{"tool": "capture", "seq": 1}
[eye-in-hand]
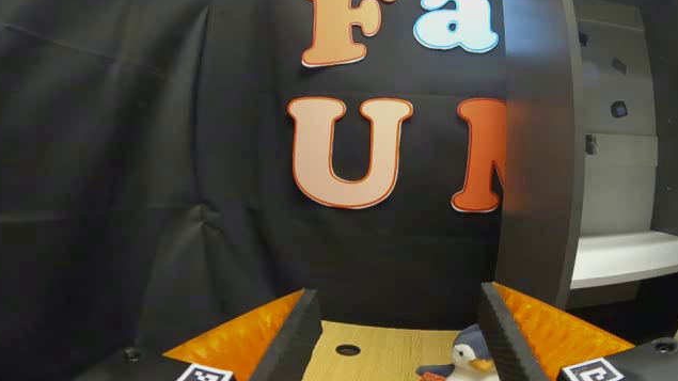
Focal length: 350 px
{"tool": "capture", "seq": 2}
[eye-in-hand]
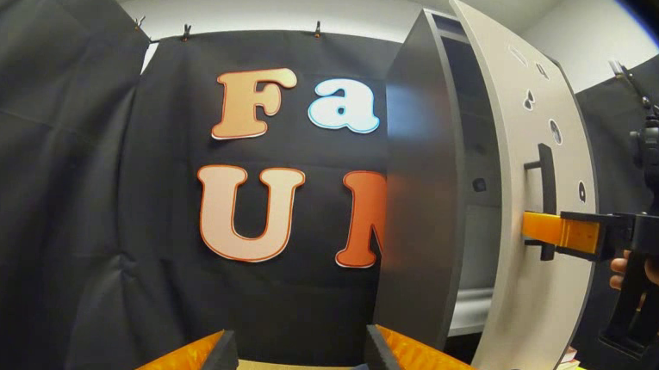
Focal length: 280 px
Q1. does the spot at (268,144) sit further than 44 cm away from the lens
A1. yes

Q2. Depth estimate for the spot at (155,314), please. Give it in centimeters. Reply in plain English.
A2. The distance between the lens and the spot at (155,314) is 66.2 cm.

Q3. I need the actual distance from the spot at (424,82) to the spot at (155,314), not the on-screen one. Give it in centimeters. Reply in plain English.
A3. The straight-line distance between the spot at (424,82) and the spot at (155,314) is 102.5 cm.

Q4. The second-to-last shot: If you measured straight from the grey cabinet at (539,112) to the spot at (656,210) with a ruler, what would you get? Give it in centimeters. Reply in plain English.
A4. Going straight from the grey cabinet at (539,112) to the spot at (656,210) covers 45.8 cm.

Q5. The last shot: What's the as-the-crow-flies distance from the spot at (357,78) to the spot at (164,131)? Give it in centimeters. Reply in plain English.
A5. Between the spot at (357,78) and the spot at (164,131), the distance is 69.1 cm.

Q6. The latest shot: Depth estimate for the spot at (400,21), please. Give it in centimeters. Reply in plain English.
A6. The z-distance from the camera to the spot at (400,21) is 103.8 cm.

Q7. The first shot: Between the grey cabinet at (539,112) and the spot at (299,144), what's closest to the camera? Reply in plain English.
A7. Comparing how far the grey cabinet at (539,112) and the spot at (299,144) are from the camera, the nearer is the grey cabinet at (539,112).

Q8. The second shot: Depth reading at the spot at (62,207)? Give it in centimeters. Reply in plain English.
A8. Along the camera's viewing axis, the spot at (62,207) is 44.9 cm out.

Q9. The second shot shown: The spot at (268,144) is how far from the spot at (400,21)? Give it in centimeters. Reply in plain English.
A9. The distance separating the spot at (400,21) and the spot at (268,144) is roughly 92.5 cm.

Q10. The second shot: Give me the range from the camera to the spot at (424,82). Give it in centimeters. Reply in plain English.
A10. Looking through the camera, the spot at (424,82) is about 46.2 cm away.

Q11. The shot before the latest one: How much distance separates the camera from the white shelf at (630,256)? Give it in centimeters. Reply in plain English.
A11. The z-distance from the camera to the white shelf at (630,256) is 37.8 cm.

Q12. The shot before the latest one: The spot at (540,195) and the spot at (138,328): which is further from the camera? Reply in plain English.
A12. Ranking the spot at (540,195) and the spot at (138,328) by depth, the farther comes out as the spot at (138,328).

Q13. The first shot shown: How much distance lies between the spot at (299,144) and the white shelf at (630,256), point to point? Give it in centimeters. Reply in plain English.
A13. Measured point to point, the spot at (299,144) and the white shelf at (630,256) are 78.9 cm apart.

